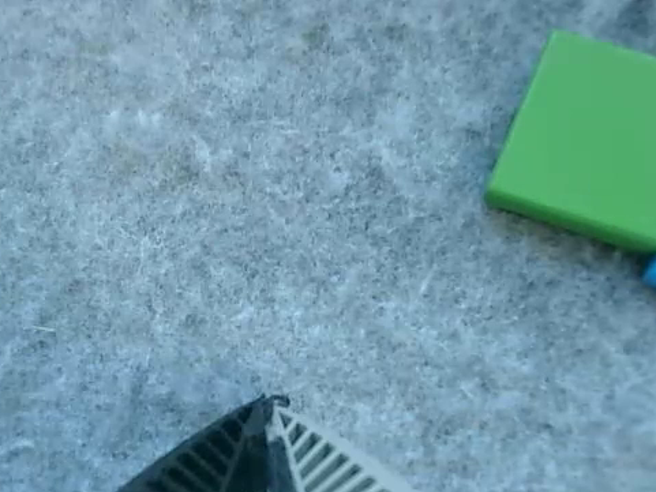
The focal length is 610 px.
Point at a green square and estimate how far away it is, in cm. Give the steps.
Pixel: (610, 134)
Opposite edges: (577, 231), (635, 52)
Apparent size = sqrt((635 - 577)^2 + (231 - 52)^2) = 188 px
Actual size: about 3.6 cm
Distance = focal length * actual size / apparent size = 610 * 3.6 / 188 = 11.7 cm
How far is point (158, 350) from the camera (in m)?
0.138
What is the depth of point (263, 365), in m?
0.134
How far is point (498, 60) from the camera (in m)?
0.133
